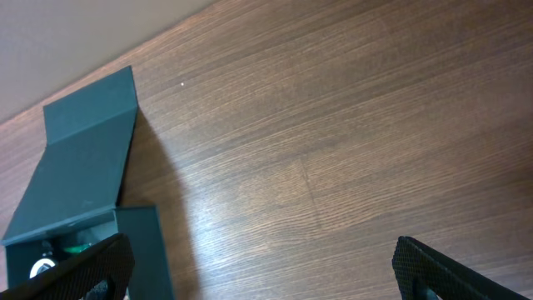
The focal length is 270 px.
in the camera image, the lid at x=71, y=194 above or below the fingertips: Above.
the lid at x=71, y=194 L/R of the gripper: Left.
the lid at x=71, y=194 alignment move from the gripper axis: 10.7in to the left and 5.6in down.
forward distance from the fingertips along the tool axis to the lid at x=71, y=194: 9.5in.
